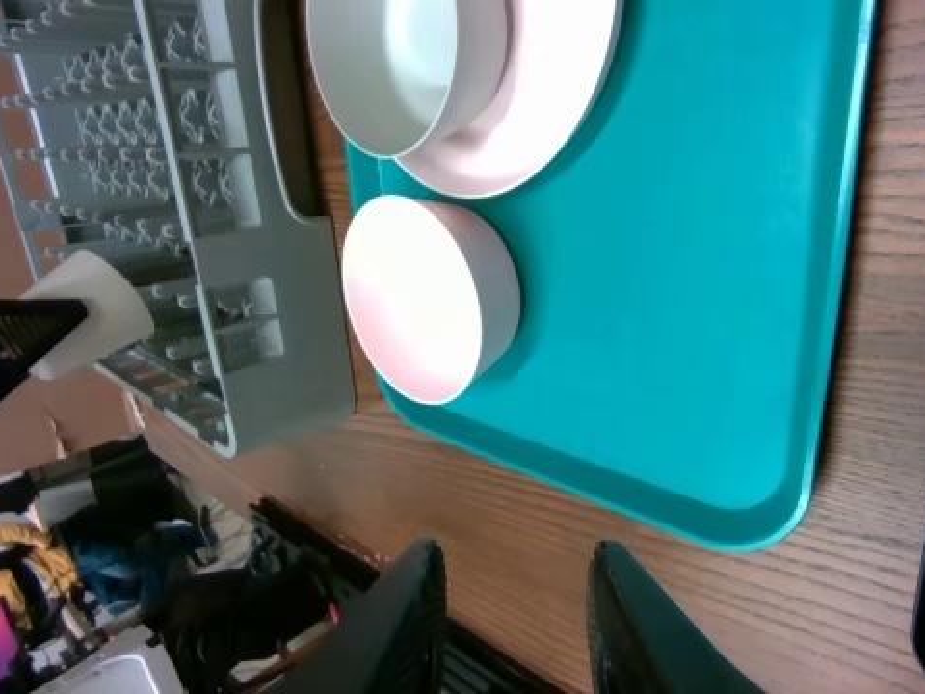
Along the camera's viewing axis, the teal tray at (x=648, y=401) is 31.9 centimetres out.
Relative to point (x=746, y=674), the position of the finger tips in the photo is higher.
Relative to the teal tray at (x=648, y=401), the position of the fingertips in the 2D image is lower.
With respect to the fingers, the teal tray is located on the right.
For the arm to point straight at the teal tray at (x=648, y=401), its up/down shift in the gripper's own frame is 8.8 centimetres down.
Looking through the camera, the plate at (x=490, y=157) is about 32.6 centimetres away.
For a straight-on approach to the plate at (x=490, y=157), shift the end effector 1.3 centimetres to the left and 2.5 centimetres up.
